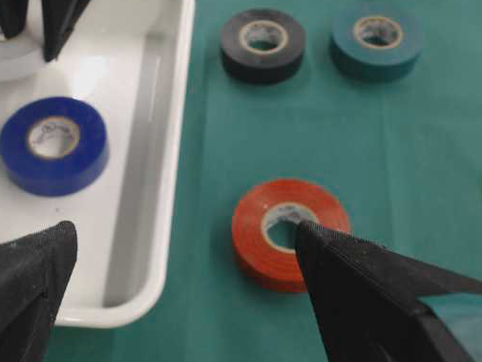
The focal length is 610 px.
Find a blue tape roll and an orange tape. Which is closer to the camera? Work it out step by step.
Blue tape roll: pixel (53, 143), depth ≈ 44.1 cm
Orange tape: pixel (293, 201), depth ≈ 39.6 cm
Compare the depths: 39.6 < 44.1
Closer: orange tape
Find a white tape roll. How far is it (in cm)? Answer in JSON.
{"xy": [12, 58], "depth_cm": 41.8}
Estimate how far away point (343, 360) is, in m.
0.13
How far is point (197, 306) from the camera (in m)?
0.38
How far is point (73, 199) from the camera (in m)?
0.42
